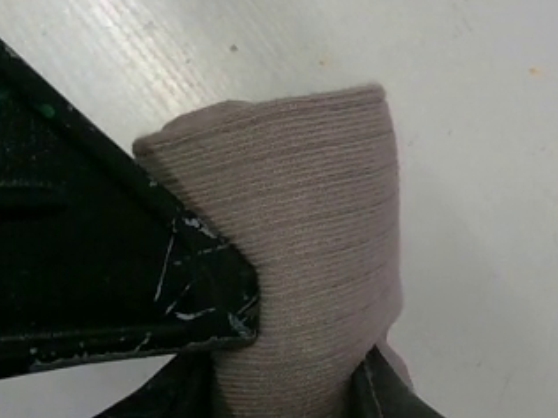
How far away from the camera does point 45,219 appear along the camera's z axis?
3.94 inches

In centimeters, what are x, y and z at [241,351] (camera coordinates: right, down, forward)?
(-0.6, 2.4, 11.5)

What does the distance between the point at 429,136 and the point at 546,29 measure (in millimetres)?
85

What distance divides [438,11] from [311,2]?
0.064m

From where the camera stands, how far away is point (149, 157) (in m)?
0.116

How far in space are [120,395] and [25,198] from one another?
0.242 metres

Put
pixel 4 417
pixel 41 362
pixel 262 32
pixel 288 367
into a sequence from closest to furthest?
pixel 41 362 → pixel 288 367 → pixel 4 417 → pixel 262 32

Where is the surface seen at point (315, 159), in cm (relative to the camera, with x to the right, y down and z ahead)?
(0.6, -0.8, 11.3)

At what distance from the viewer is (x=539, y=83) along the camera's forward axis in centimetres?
35.5

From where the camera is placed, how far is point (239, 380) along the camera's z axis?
0.389ft

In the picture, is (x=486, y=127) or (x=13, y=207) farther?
(x=486, y=127)

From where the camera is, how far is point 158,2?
33.8cm

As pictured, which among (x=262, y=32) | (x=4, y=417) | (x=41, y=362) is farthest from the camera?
(x=262, y=32)

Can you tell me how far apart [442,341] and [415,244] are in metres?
0.050

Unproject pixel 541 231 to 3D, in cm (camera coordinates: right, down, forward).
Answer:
(13.4, 1.2, 34.8)

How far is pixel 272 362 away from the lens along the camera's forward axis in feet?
0.390

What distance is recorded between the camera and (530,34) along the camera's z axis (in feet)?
1.169

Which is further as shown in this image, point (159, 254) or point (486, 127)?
point (486, 127)

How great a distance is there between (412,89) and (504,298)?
115 millimetres

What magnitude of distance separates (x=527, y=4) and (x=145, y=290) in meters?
0.314

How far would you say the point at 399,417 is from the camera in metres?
0.094

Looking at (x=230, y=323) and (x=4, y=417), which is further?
(x=4, y=417)

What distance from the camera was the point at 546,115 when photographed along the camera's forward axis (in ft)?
1.160
